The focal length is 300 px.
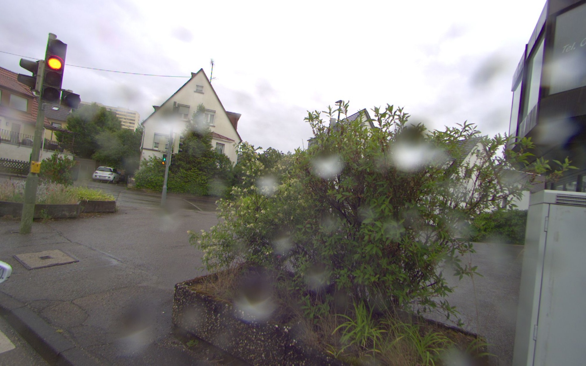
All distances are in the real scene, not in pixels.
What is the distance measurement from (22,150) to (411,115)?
107ft

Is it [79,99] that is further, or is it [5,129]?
[5,129]

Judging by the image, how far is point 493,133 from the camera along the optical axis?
232 centimetres

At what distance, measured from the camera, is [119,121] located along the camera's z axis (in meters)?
39.1

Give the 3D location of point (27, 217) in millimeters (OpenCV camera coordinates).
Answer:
(-4768, 450, 5377)

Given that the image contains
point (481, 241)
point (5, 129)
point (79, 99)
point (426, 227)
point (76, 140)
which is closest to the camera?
point (426, 227)

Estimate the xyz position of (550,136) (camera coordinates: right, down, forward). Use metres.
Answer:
(6.79, -1.40, 7.98)

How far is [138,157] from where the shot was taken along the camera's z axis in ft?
97.9

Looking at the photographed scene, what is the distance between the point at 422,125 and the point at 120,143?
32198mm

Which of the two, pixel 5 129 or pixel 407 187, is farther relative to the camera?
pixel 5 129

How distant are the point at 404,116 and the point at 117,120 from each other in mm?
44745

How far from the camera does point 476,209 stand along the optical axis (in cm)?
268

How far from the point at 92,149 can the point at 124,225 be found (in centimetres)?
3606

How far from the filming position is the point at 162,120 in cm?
2646

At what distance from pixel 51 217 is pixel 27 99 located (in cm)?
3098

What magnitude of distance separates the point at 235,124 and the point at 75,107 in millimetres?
23949

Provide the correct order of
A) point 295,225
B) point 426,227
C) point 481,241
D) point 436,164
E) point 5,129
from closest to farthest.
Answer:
1. point 436,164
2. point 426,227
3. point 481,241
4. point 295,225
5. point 5,129

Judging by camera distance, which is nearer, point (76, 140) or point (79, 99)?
point (79, 99)

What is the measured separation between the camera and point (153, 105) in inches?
1170

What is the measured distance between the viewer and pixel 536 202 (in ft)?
6.48

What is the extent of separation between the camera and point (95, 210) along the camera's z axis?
8.23m

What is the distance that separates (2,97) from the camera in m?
26.2

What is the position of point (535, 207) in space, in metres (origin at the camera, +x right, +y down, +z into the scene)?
(1.58, 0.11, 1.97)
